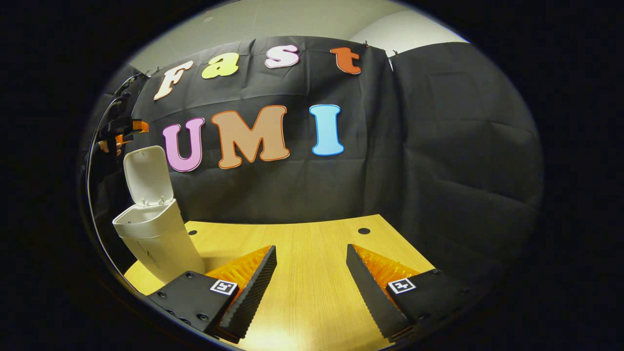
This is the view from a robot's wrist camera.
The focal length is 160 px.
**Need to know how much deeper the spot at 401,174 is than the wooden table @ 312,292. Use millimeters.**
437

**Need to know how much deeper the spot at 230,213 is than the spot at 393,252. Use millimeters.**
291

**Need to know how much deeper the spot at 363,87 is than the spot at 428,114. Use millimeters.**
115

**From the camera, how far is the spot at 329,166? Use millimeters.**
704

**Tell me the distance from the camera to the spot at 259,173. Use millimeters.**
681

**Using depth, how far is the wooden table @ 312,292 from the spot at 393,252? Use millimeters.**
291

